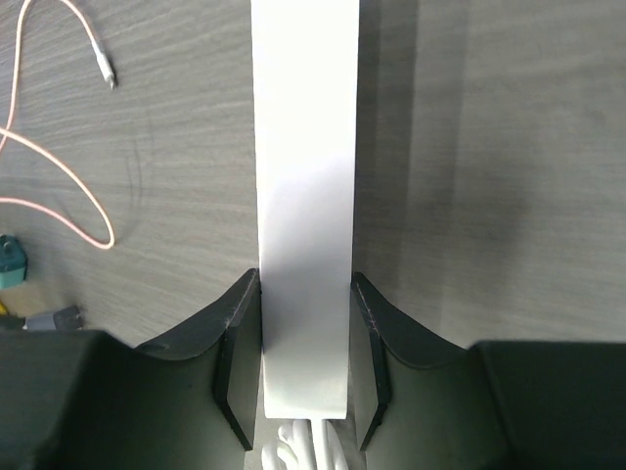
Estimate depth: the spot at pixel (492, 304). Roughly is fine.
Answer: approximately 14 cm
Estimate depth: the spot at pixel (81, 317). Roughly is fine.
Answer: approximately 36 cm
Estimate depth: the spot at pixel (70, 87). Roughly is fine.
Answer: approximately 29 cm
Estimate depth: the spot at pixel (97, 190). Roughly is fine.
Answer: approximately 29 cm
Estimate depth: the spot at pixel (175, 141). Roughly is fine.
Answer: approximately 23 cm
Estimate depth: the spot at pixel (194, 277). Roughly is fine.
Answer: approximately 24 cm
